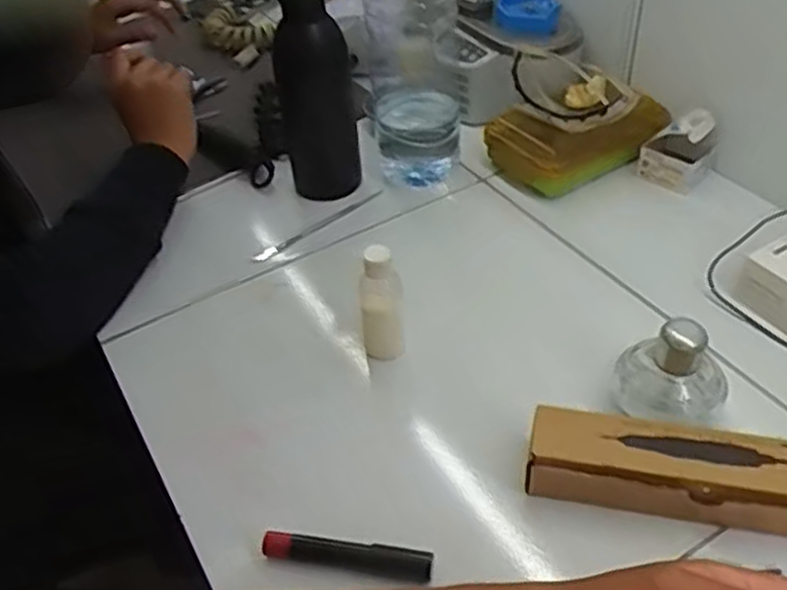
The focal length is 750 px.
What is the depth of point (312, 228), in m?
0.736
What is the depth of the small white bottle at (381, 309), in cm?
56.2
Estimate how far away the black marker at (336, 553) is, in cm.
46.2
